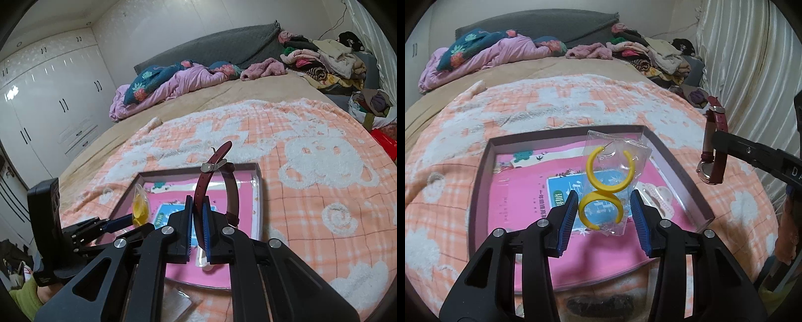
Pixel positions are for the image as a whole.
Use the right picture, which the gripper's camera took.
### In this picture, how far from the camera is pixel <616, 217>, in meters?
about 0.120m

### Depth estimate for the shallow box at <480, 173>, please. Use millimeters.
about 160mm

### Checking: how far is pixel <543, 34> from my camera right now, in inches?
about 47.8in

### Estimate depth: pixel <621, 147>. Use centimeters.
about 11.3cm

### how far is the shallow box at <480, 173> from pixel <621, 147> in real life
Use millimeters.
about 192mm

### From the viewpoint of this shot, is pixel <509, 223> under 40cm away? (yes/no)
yes

